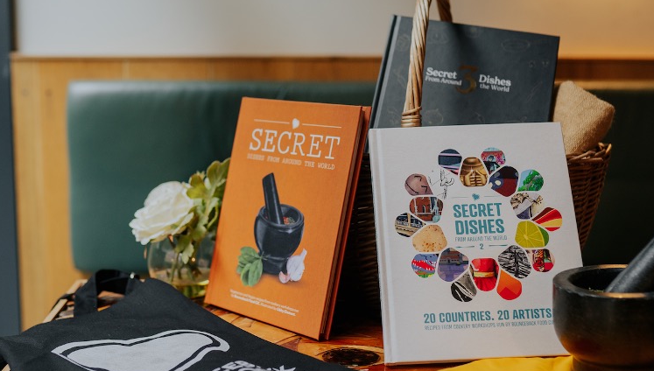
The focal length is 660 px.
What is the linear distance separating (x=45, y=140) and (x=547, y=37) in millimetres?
1178

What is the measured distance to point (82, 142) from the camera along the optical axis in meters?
1.45

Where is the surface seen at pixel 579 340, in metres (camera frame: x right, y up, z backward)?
(0.24, -0.15, -0.64)

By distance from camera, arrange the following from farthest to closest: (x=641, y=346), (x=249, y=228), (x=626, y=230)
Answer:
(x=626, y=230) → (x=249, y=228) → (x=641, y=346)

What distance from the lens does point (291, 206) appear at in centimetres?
89

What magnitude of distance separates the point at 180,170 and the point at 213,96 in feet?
0.59

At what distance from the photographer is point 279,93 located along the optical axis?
1457mm

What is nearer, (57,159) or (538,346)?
(538,346)

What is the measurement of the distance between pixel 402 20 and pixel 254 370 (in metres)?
0.59

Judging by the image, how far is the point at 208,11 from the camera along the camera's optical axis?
157 centimetres

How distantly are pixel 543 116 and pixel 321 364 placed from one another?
521 mm

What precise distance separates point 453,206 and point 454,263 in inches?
2.7

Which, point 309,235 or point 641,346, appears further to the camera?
point 309,235

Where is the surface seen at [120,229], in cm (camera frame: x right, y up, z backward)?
(-46, -10, -146)

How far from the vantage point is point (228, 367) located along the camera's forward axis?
687 millimetres

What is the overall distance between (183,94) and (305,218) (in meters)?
0.69

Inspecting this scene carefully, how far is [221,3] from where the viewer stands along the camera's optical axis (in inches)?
61.5

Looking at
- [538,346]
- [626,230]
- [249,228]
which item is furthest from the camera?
[626,230]

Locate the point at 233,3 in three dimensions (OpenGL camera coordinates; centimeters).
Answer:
(-22, 43, -156)

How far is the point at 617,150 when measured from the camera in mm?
1494

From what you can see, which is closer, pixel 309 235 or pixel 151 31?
pixel 309 235

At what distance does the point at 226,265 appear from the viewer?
36.8 inches

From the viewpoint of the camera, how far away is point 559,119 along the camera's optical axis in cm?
101
